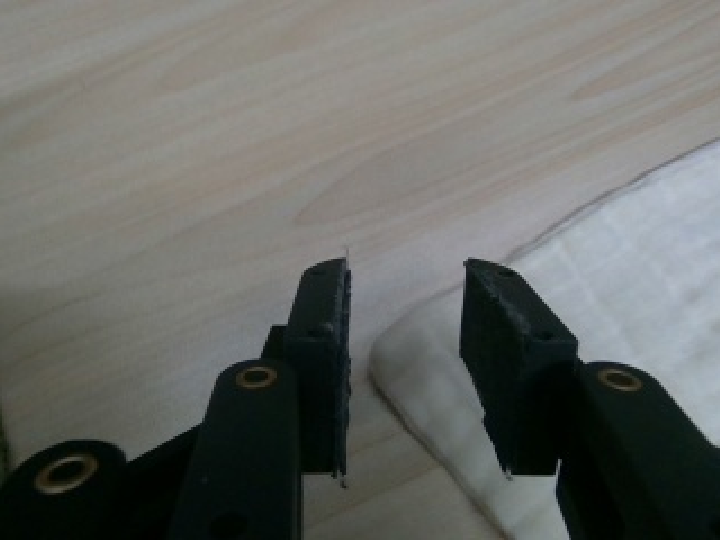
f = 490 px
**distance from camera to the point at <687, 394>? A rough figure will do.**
Approximately 12 centimeters.

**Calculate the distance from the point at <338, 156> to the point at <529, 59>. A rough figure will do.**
Approximately 8 centimeters.

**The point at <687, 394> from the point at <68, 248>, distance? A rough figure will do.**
Approximately 17 centimeters.

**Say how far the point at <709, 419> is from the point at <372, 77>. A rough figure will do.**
Approximately 14 centimeters.

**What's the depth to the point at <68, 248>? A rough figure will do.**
Approximately 14 centimeters.

